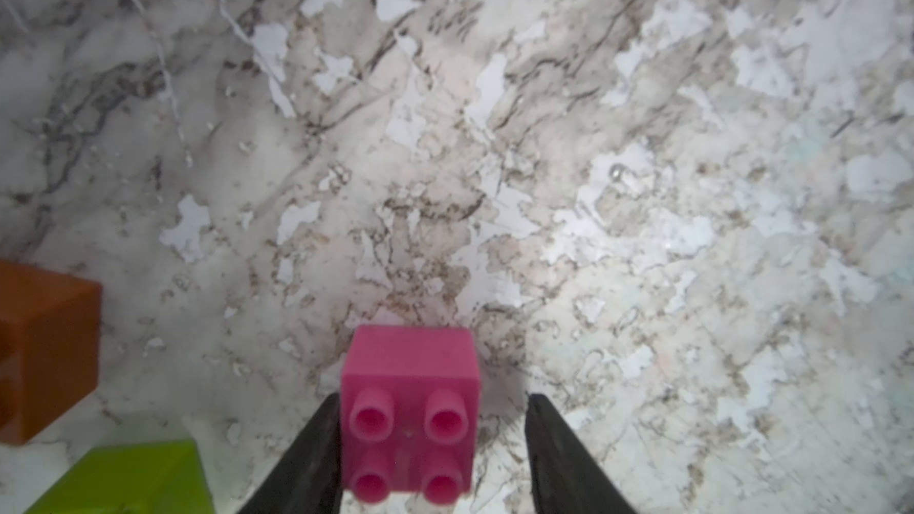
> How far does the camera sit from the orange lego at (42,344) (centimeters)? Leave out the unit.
7.9
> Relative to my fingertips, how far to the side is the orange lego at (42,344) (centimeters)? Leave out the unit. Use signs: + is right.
-8.9
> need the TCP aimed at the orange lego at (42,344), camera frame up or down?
up
